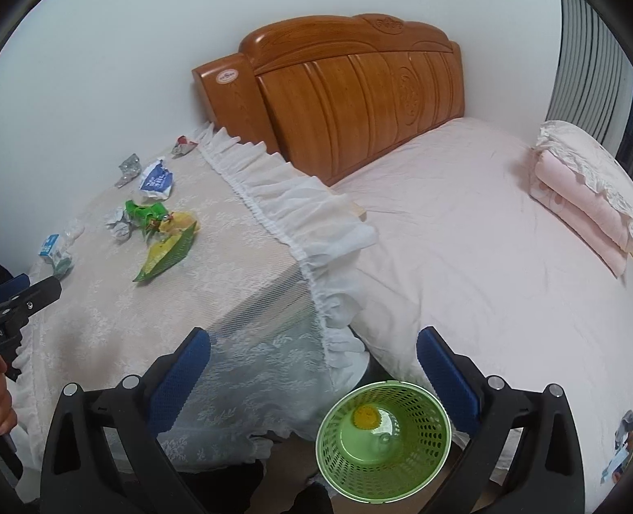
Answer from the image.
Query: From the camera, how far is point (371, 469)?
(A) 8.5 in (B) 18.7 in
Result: B
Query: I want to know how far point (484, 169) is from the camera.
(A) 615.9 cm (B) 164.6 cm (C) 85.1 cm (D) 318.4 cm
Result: C
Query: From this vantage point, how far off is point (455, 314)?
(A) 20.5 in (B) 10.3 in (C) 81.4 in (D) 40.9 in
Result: A
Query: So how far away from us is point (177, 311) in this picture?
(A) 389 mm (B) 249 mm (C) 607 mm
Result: B
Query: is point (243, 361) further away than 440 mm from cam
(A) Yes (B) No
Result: B
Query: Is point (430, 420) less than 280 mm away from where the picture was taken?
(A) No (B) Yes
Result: A
